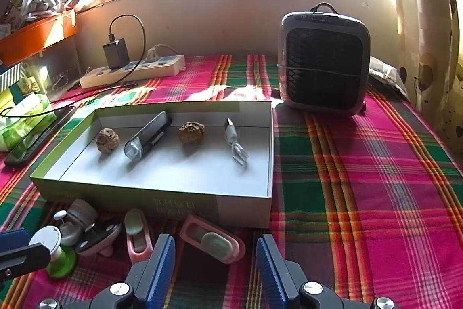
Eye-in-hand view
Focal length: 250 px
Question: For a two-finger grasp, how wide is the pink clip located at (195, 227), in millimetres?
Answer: 19 millimetres

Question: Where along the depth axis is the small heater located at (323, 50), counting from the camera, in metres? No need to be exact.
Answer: 0.24 metres

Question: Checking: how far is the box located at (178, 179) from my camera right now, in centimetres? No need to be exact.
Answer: 24 centimetres

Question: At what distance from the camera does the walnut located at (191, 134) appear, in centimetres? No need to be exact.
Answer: 26 centimetres

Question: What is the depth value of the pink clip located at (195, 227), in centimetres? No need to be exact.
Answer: 17 centimetres

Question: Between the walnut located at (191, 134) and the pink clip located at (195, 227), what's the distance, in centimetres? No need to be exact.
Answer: 12 centimetres

